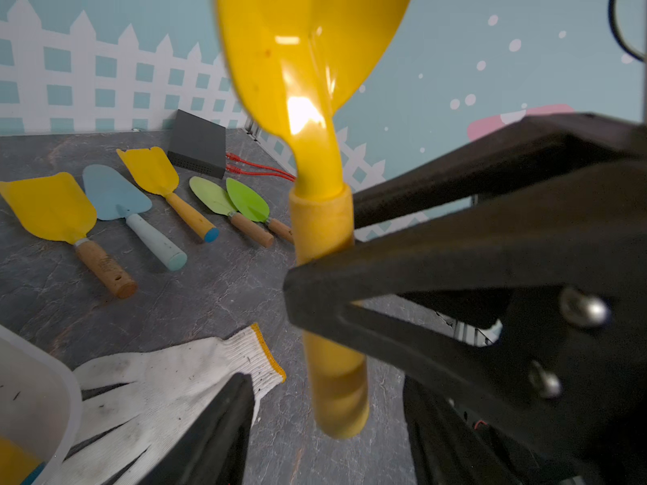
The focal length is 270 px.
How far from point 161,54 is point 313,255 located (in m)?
0.60

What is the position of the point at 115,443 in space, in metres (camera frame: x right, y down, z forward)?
(-0.172, 0.155, 0.229)

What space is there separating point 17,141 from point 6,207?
12.4 centimetres

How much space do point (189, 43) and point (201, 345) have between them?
0.52 metres

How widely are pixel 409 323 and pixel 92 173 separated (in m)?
0.47

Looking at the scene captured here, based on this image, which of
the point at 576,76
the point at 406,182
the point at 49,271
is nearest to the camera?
the point at 406,182

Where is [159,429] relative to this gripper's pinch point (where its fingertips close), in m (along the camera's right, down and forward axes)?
(-0.148, 0.110, 0.152)

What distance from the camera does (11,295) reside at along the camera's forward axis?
0.26 m

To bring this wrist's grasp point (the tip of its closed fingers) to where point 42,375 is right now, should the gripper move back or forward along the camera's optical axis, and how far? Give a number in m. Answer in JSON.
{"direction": "forward", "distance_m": 0.106}

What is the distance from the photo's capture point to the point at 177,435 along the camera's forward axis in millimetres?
251

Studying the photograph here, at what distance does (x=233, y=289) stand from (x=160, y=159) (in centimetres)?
25.4

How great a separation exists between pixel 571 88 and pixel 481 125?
13.4cm

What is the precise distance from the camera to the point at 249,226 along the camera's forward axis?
0.46 m

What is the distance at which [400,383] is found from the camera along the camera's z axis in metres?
0.43

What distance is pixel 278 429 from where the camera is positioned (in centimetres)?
30.2

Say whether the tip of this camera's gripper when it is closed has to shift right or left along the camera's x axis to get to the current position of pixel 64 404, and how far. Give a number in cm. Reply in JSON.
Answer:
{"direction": "left", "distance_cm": 18.5}

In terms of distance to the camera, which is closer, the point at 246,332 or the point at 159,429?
the point at 159,429

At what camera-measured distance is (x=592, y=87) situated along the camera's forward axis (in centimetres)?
43.1

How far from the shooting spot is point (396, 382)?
1.394ft

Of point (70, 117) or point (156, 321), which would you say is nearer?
point (156, 321)

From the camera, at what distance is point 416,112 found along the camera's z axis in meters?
0.57

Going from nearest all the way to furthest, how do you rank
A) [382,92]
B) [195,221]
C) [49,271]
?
[49,271], [195,221], [382,92]

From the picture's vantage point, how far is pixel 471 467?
0.06 metres

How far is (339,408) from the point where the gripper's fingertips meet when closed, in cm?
0.8

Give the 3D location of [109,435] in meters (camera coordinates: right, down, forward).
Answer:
(-0.178, 0.151, 0.231)

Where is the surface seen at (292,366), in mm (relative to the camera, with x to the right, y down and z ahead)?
(-40, 151, 358)
